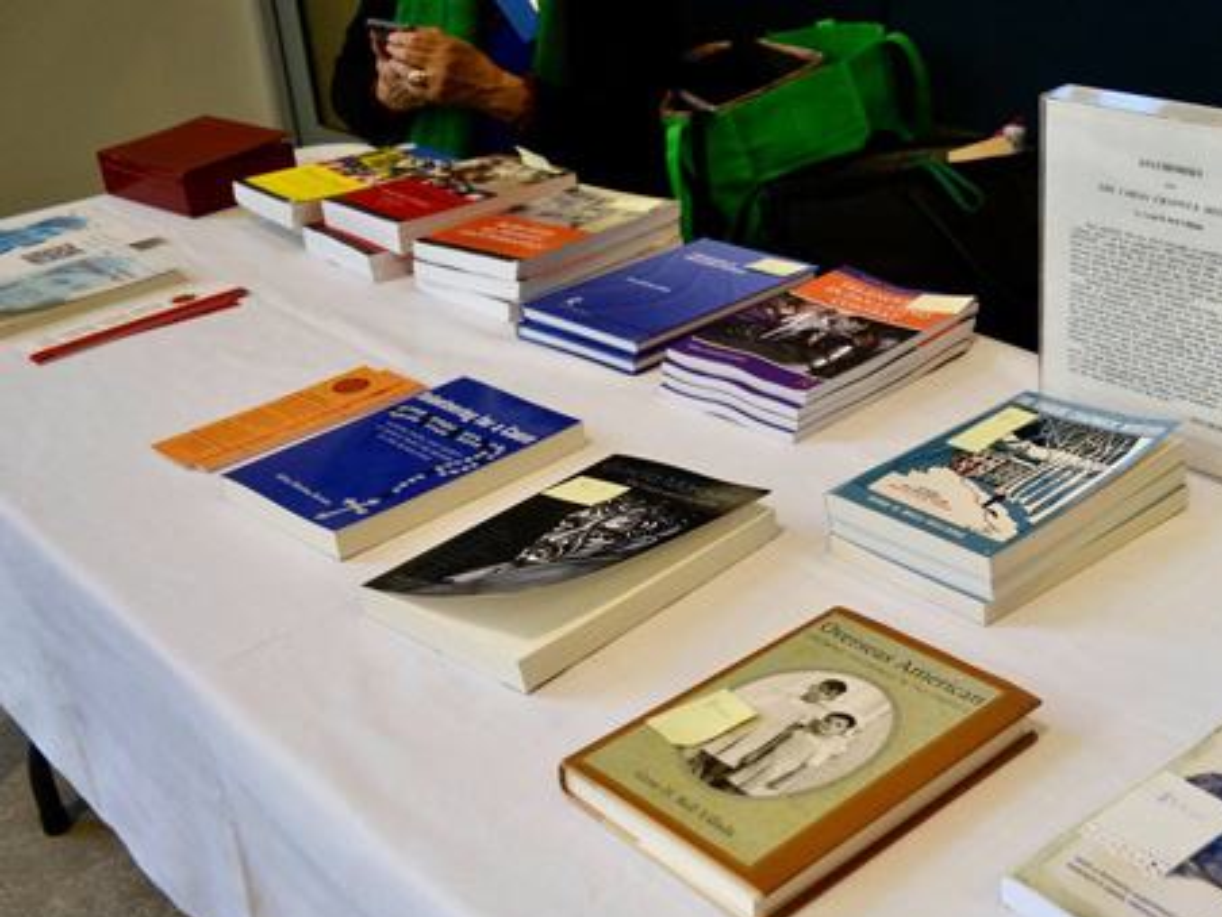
distance camera to the brown book cover at x=804, y=761 - 0.98 m
the green tote bag observed depth - 1.97 m
point-to-point distance the green tote bag at x=782, y=114–the dark blue booklet at x=401, y=466 - 0.83 m
